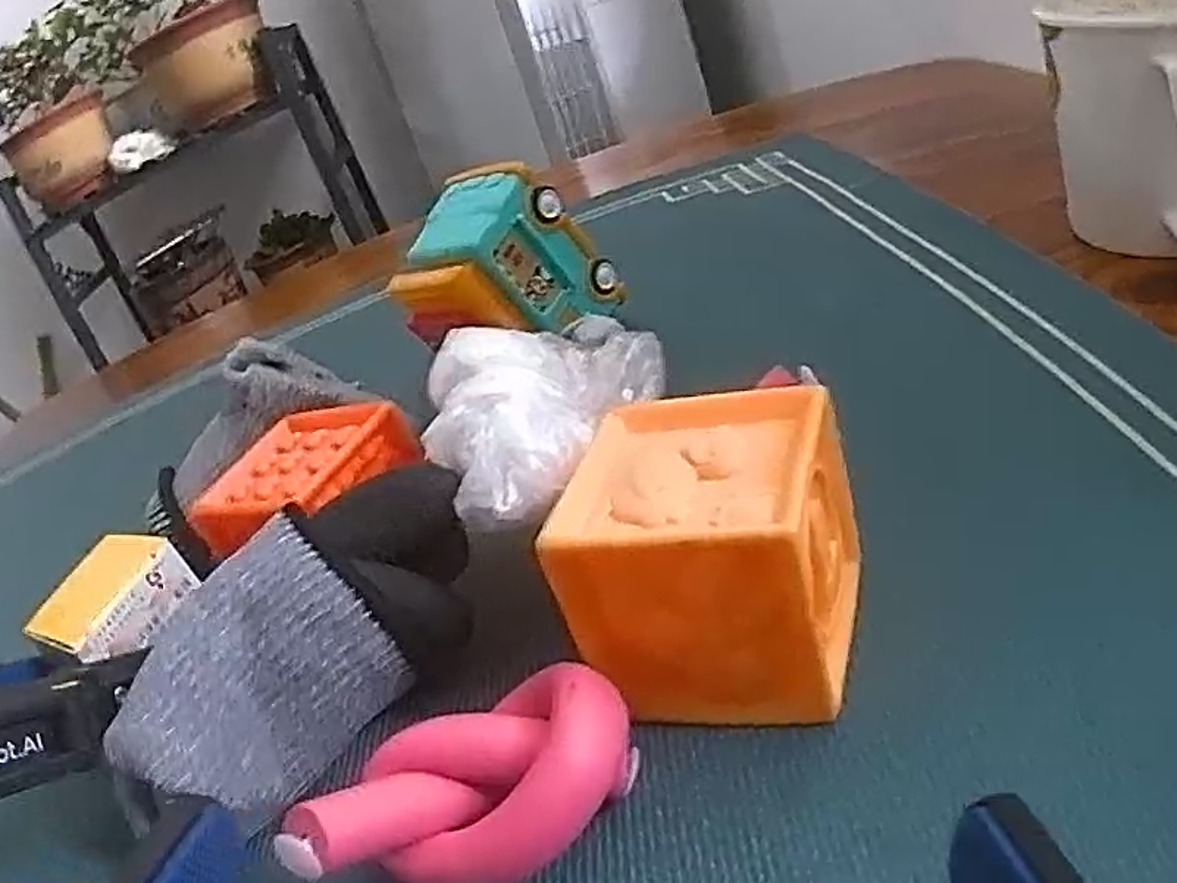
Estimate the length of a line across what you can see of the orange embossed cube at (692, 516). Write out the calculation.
Actual size: about 7.3 cm
Opposite edges: (673, 398), (726, 726)
Apparent size = sqrt((726 - 673)^2 + (726 - 398)^2) = 332 px
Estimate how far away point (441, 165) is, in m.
1.44
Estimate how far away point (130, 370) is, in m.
0.71
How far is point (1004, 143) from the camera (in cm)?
45.8
